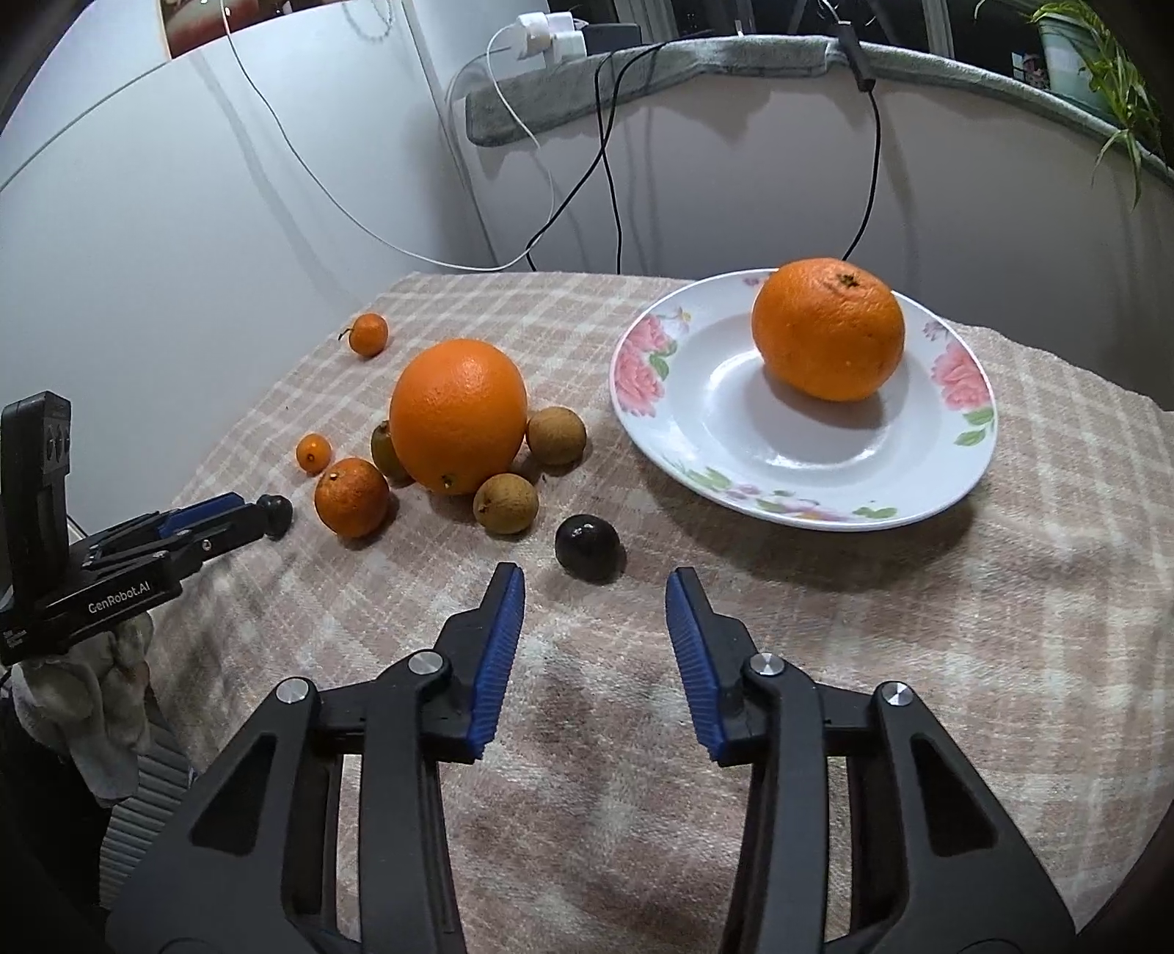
If the big orange @ <458, 398> were set centered on the small dark round fruit @ <588, 551>, would some of the small dark round fruit @ <588, 551> still show around it when seen from above? Answer: no
If someone wrote a plus sign in front of their answer for the length of the big orange @ <458, 398> minus the length of the small brown fruit @ <507, 498>, did they err? Answer: no
For the flowered white plate @ <780, 455> to come early in a sideways sweep across the picture, which side should the sweep start on, right or left? Answer: right
